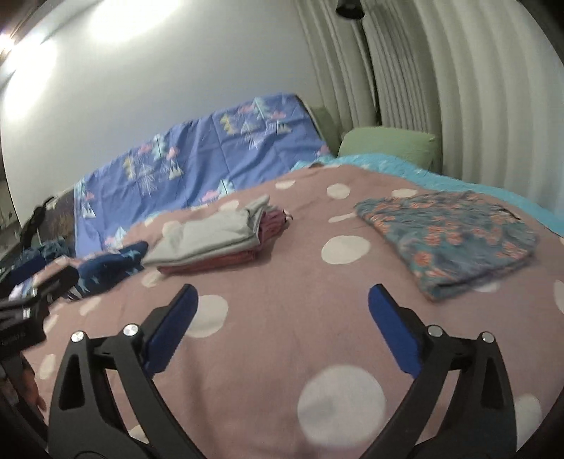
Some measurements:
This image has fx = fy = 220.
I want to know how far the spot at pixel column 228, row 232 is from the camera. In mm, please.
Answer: 337 mm.
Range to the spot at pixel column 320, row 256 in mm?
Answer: 274 mm.
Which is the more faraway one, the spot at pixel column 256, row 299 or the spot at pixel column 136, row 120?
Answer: The spot at pixel column 136, row 120.
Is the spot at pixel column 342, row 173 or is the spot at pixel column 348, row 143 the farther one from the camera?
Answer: The spot at pixel column 348, row 143.
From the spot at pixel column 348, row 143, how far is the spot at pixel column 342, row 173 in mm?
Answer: 451 mm.
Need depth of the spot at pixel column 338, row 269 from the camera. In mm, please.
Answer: 240 mm.
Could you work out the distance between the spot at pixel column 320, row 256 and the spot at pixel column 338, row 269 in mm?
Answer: 39 mm.
